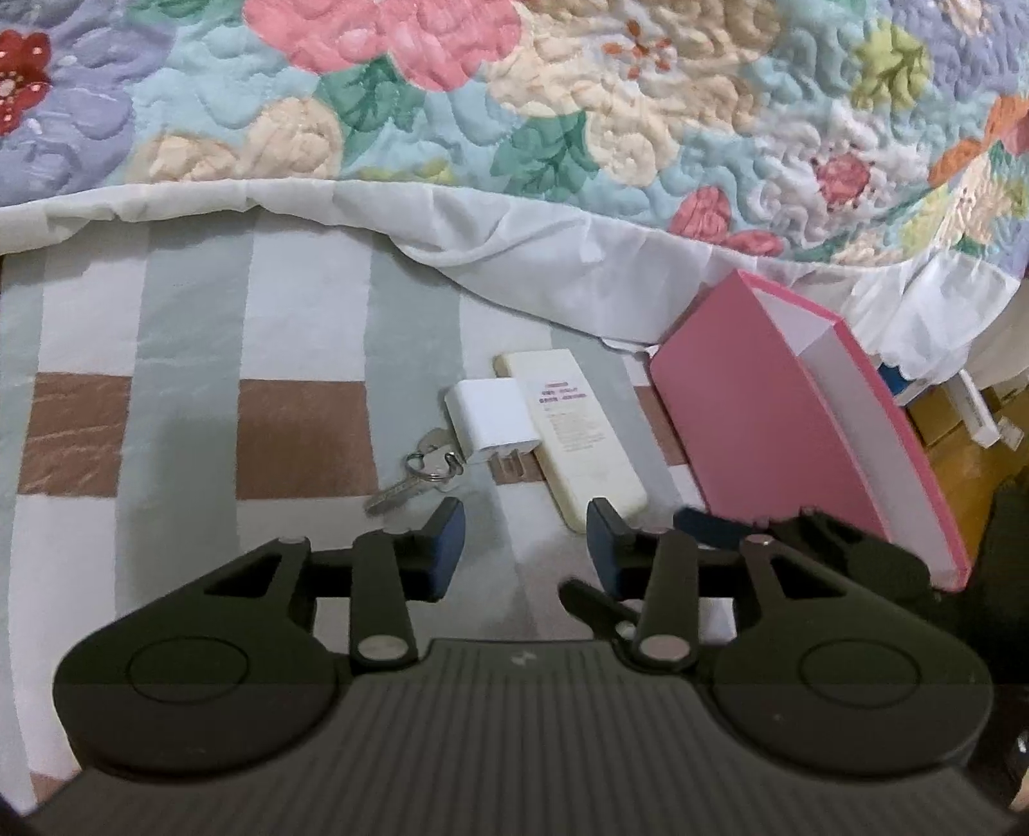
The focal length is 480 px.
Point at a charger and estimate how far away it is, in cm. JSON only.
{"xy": [492, 418], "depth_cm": 25.9}
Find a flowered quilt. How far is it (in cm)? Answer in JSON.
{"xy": [514, 96], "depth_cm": 22.2}
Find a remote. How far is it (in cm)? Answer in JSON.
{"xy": [572, 431], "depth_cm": 28.6}
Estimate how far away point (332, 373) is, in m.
0.26
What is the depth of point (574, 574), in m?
0.25
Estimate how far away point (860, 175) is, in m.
0.24
